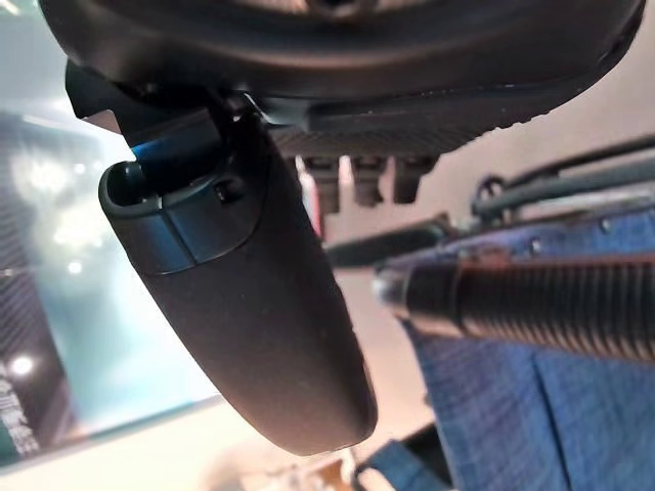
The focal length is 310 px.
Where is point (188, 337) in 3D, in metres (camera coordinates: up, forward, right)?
(-0.016, 0.061, -0.027)

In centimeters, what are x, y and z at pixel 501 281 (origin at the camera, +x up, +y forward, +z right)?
(-0.9, 10.9, 6.2)

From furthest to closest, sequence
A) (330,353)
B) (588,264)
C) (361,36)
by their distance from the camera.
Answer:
(588,264) → (330,353) → (361,36)

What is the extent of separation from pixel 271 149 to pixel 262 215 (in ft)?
0.046

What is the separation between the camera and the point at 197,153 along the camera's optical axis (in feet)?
0.172

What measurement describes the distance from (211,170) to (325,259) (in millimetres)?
28

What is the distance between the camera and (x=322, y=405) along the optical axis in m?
0.072

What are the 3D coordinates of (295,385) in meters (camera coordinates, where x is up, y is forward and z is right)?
(-0.028, 0.068, -0.007)

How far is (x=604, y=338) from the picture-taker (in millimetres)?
79

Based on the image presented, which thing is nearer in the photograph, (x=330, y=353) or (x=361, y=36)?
(x=361, y=36)

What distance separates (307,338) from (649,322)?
0.080 metres

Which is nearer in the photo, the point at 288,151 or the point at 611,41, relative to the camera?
the point at 611,41

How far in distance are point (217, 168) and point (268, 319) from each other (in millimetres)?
30

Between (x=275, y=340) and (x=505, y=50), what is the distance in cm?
6.2

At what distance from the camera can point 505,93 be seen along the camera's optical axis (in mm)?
53

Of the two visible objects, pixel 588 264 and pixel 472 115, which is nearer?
pixel 472 115

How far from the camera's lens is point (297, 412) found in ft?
0.237

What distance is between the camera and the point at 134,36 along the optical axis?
40 mm

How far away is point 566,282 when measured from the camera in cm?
9.2

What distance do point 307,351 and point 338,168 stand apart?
0.392 ft

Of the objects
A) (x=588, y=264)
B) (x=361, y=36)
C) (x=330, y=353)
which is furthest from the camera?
(x=588, y=264)

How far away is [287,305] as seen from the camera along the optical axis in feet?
0.197

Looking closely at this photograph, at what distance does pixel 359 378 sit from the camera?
7.4 cm
